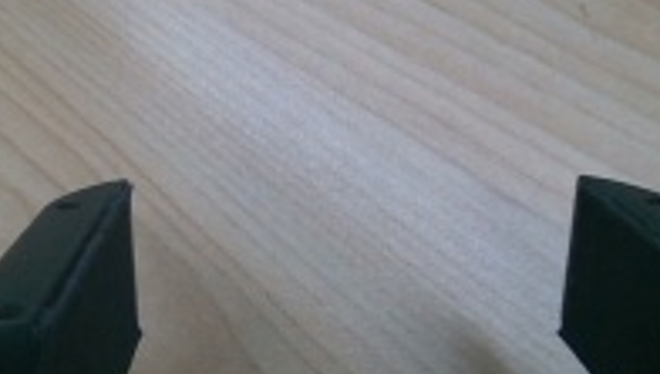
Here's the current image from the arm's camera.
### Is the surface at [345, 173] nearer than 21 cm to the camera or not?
yes

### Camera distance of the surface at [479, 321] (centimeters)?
12.3

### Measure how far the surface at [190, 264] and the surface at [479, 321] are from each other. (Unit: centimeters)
4.9

